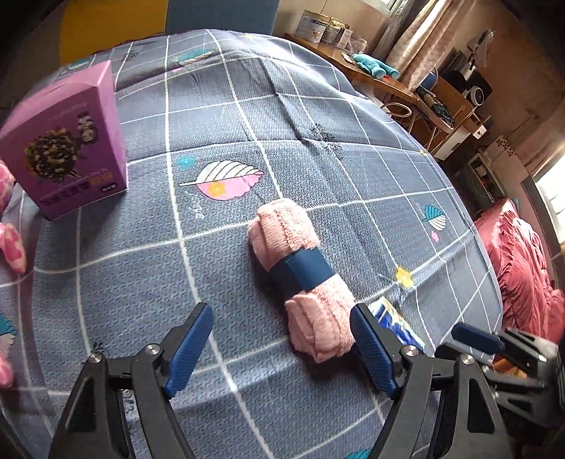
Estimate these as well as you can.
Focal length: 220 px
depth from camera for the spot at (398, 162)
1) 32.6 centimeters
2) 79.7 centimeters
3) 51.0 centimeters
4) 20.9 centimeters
1
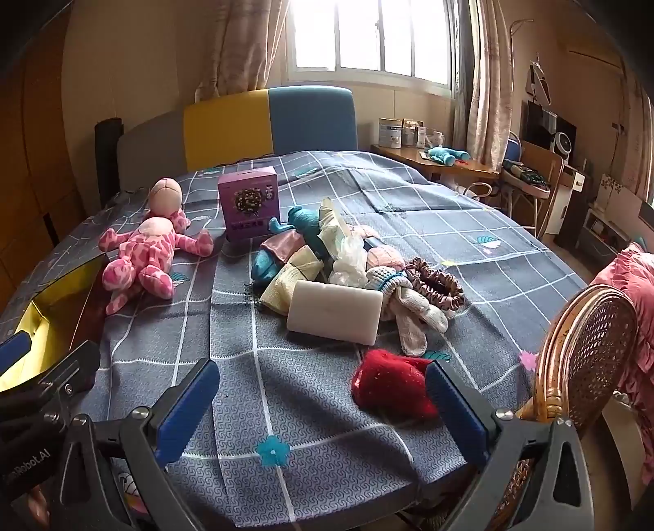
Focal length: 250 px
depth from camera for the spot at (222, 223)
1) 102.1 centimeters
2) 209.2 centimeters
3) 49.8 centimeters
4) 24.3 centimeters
3
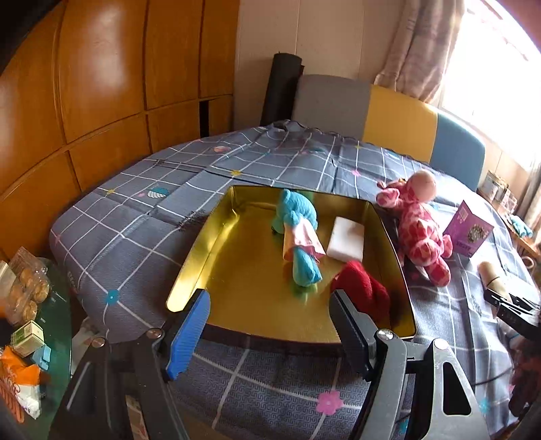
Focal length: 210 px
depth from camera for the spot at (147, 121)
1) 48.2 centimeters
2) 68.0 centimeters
2
